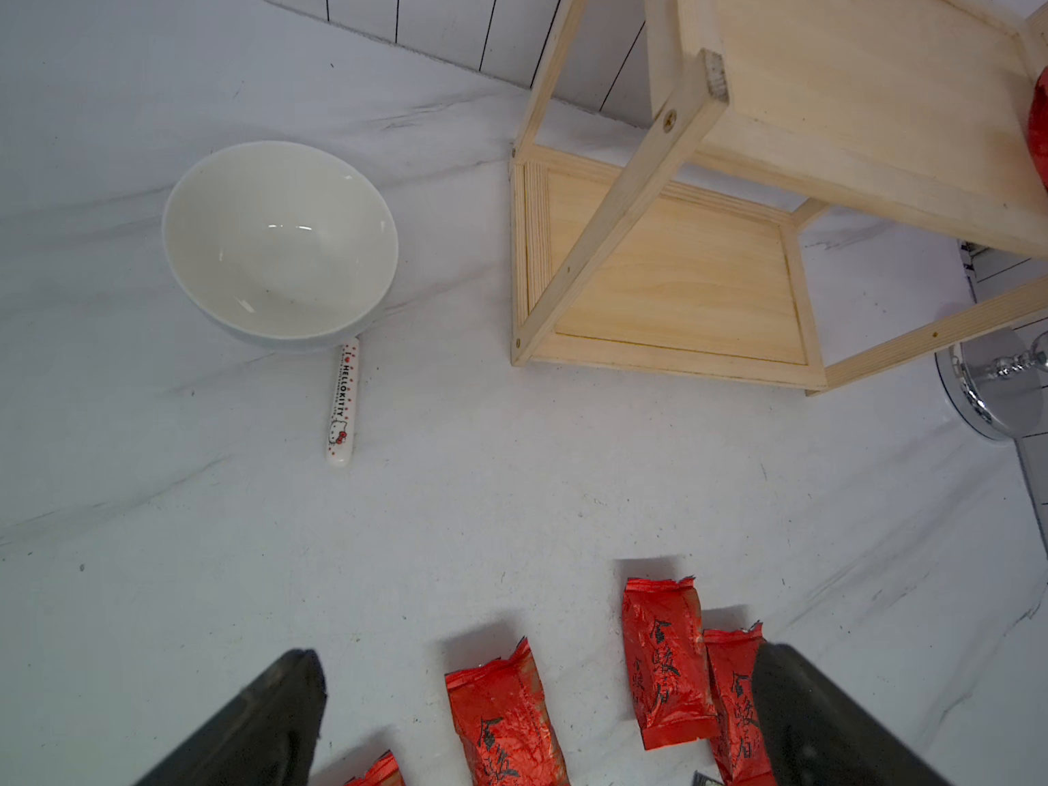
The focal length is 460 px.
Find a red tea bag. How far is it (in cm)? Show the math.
Location: (495, 694)
Opposite edges: (464, 752), (550, 725)
Size in the image = sqrt((550 - 464)**2 + (752 - 725)**2) = 90 px
Actual size ~ 5.0 cm
Distance = focal length * actual size / size in the image = 460 * 5.0 / 90 = 25.6 cm
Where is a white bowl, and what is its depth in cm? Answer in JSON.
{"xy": [277, 225], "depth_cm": 29.8}
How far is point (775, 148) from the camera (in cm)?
17.2
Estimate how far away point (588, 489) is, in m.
0.34
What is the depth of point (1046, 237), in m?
0.23
